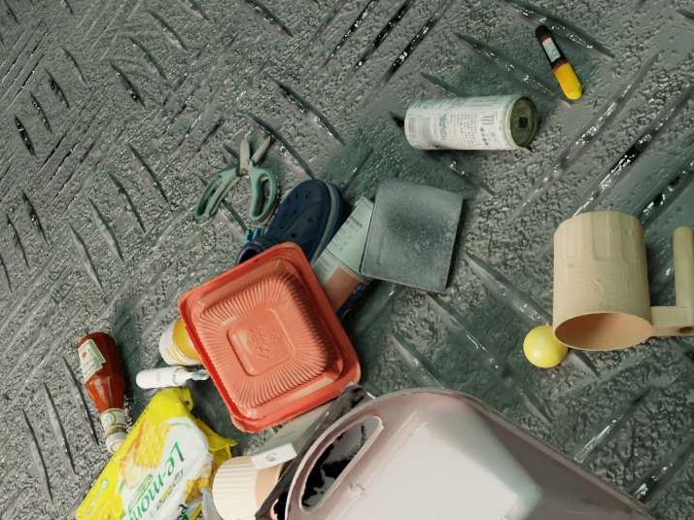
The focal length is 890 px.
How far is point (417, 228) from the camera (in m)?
0.977
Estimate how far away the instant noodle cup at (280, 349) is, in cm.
99.8
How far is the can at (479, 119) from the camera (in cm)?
100.1
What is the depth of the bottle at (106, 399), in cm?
130.5
